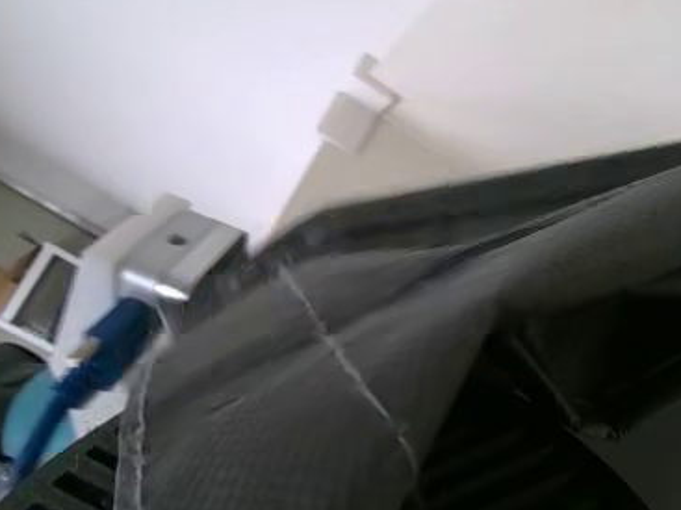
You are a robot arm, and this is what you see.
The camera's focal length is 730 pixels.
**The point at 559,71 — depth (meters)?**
0.732 m

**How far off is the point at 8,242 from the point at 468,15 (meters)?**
2.843 m

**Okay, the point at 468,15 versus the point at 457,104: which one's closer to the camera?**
the point at 468,15

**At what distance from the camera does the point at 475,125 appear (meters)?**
0.904 m

